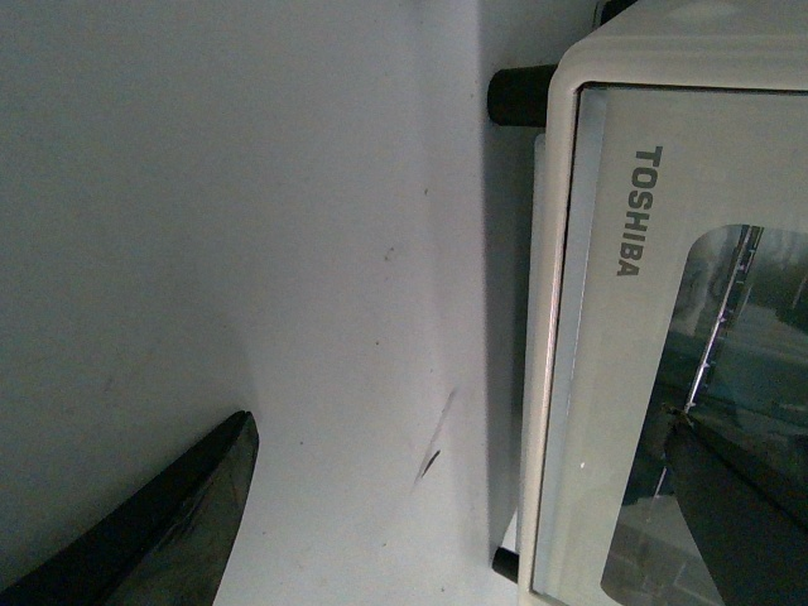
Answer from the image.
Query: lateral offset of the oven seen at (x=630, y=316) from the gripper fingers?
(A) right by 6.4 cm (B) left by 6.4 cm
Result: A
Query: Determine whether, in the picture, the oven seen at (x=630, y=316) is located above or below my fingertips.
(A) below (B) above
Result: B
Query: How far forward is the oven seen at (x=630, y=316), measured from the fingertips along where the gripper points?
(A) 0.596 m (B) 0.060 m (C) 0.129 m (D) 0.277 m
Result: B
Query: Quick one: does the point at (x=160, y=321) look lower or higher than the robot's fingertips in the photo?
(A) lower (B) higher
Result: B
